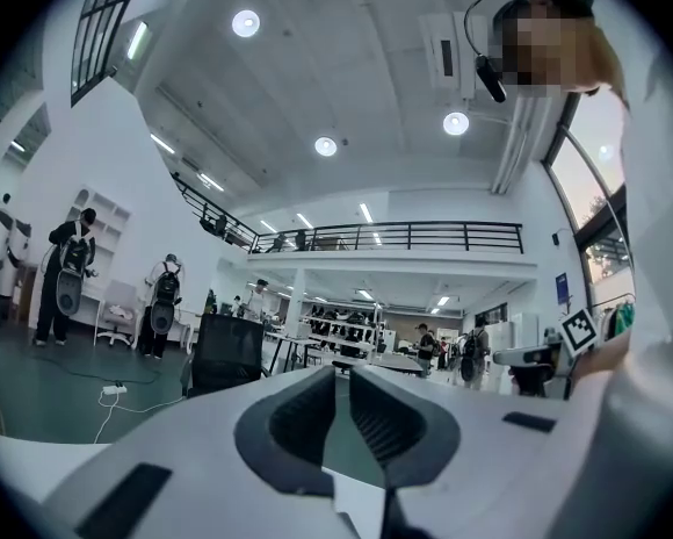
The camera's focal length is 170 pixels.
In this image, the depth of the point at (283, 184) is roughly 20.3 feet.
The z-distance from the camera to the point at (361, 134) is 13.5 feet.
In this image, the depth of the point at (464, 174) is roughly 12.1 feet.
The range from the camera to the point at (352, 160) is 16.3 feet.
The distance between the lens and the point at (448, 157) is 12.8 feet.
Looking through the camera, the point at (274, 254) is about 16.5 feet away.
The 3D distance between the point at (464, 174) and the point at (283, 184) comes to 19.5 feet.
